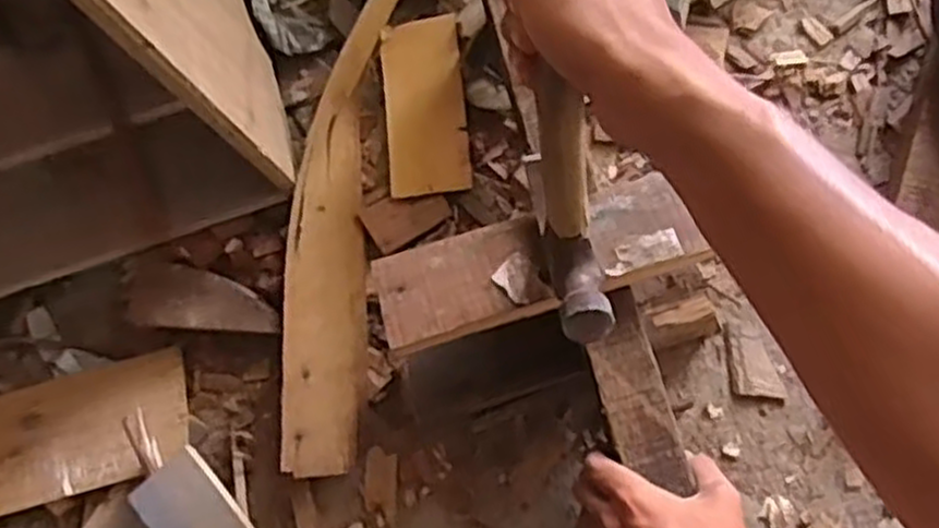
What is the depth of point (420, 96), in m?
0.703
